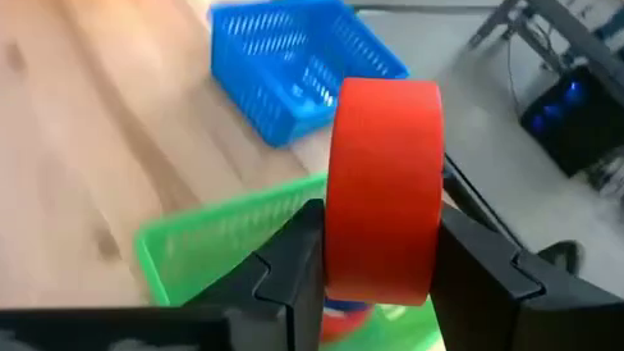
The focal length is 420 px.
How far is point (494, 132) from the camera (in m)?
2.380
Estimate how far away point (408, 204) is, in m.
0.088
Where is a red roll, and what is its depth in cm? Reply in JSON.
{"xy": [385, 182], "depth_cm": 8.9}
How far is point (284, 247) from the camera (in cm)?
7.6
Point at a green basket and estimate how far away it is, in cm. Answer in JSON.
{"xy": [195, 244], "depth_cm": 21.2}
